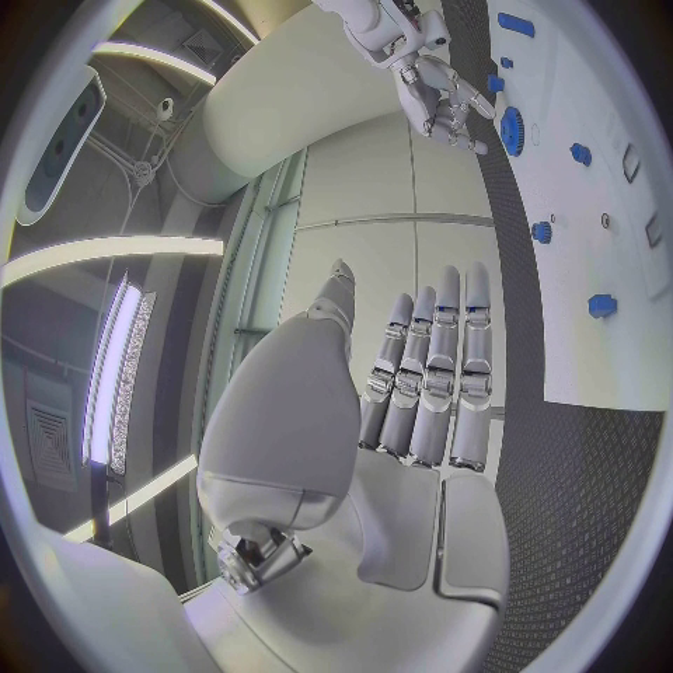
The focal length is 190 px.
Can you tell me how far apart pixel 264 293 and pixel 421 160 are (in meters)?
1.75

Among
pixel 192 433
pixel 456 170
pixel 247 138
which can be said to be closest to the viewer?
pixel 456 170

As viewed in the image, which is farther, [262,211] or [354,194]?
[262,211]

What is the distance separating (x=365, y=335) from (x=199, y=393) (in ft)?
5.67

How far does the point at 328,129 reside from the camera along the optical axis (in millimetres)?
1195

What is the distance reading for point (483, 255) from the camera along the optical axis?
82.6 cm

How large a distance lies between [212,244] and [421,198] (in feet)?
5.86

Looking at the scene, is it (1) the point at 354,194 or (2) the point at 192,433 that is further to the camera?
(2) the point at 192,433

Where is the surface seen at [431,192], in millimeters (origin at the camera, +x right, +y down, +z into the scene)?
(557, -725, 969)

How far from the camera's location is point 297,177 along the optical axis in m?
2.00

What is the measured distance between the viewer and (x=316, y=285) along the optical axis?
1164 mm

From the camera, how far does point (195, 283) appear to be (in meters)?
1.84

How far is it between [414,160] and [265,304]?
1705mm

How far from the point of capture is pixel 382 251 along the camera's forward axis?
105.2cm

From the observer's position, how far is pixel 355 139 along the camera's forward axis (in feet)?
4.12

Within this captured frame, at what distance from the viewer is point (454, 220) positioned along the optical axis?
0.90 metres

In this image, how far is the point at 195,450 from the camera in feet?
4.98

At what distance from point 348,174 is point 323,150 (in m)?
0.43

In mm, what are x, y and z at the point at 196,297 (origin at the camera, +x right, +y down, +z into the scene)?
(-1659, -385, 1818)

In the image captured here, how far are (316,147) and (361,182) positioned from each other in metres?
0.68

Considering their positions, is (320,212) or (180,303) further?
(180,303)

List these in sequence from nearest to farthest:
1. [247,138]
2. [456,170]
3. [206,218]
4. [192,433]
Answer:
[456,170]
[247,138]
[192,433]
[206,218]

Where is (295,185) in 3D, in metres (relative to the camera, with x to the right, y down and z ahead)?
(-0.560, -1.516, 2.022)
